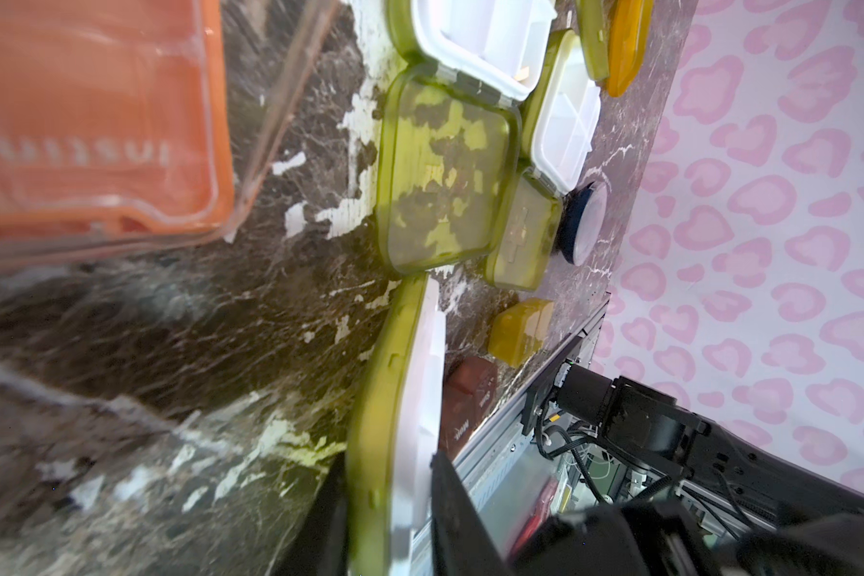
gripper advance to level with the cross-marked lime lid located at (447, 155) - 96 millimeters.
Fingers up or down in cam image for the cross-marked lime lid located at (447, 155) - Up.
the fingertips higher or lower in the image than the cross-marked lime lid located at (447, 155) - Lower.
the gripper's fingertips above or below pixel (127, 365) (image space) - Below.
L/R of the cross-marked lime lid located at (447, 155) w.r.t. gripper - Right.
